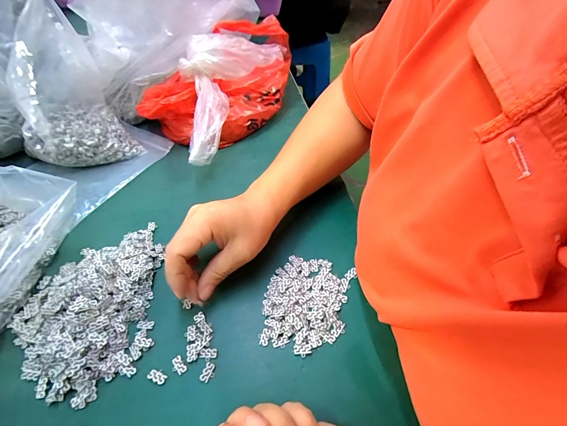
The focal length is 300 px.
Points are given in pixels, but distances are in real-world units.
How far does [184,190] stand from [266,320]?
210mm

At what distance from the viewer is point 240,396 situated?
0.24m

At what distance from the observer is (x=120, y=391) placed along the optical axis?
9.52 inches

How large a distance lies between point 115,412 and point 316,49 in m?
1.31

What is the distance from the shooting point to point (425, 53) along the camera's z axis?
18.8cm

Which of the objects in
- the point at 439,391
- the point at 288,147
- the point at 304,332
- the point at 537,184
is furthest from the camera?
the point at 288,147

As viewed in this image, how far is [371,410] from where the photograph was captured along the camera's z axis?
0.23m

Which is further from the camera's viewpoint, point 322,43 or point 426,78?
point 322,43

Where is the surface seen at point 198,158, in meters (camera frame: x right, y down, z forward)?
(-0.104, -0.067, 0.368)

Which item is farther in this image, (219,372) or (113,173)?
(113,173)

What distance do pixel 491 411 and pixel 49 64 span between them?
1.930 ft

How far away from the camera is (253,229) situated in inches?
10.87

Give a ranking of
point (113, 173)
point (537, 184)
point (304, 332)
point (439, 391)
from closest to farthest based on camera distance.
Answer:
point (537, 184), point (439, 391), point (304, 332), point (113, 173)

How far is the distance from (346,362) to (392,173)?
0.17 m

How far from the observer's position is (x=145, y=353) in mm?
260

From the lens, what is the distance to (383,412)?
0.765 ft

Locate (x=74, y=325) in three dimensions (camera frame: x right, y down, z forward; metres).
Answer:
(-0.178, 0.096, 0.252)

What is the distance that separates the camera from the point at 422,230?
7.71 inches

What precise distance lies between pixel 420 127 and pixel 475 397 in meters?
0.15

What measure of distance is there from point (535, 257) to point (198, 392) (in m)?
0.25

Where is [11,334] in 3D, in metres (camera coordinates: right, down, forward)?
(-0.248, 0.110, 0.267)

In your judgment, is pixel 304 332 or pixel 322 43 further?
pixel 322 43

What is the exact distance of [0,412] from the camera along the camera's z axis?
0.23m
